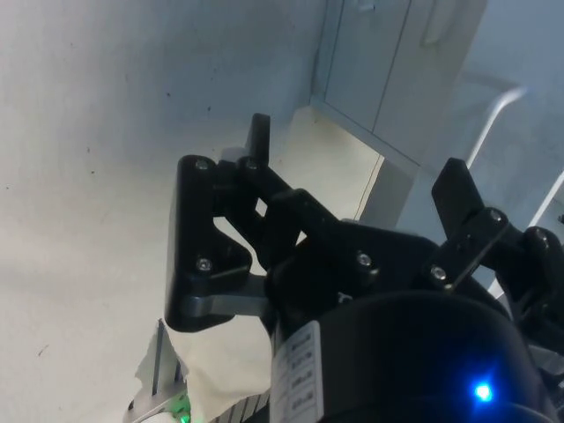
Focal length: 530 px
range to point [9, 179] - 42.8 centimeters
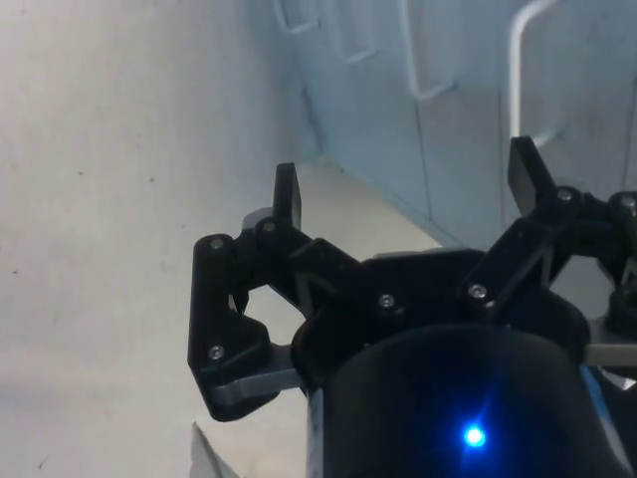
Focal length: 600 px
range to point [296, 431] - 79.0 centimeters
